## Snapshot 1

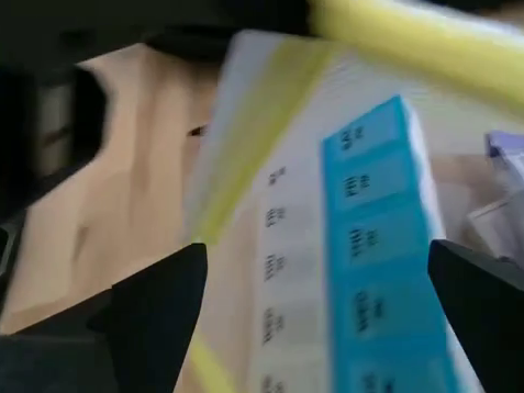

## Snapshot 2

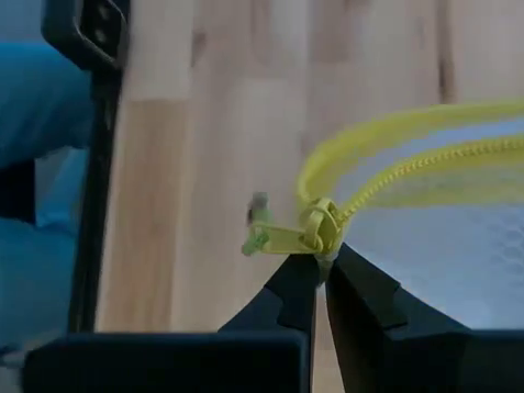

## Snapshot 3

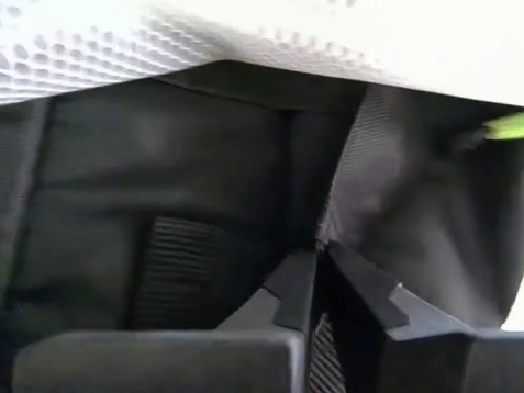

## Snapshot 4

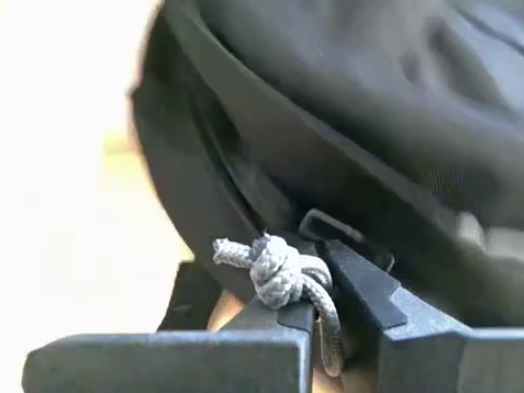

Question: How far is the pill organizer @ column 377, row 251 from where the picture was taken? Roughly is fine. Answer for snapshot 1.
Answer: 13 centimeters

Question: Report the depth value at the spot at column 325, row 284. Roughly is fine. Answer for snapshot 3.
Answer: 9 centimeters

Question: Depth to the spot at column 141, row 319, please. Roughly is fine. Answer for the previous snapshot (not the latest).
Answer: 11 centimeters

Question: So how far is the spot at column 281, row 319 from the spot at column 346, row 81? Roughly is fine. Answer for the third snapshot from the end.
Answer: 21 centimeters

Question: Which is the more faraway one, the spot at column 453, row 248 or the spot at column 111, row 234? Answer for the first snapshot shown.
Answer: The spot at column 111, row 234

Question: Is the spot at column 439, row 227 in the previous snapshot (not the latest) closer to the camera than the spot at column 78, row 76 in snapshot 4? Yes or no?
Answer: Yes

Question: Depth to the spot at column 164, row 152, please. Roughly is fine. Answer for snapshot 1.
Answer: 28 centimeters

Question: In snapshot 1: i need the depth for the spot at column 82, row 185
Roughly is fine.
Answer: 30 centimeters

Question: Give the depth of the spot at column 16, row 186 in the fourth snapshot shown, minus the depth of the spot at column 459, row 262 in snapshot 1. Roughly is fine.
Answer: 12 centimeters

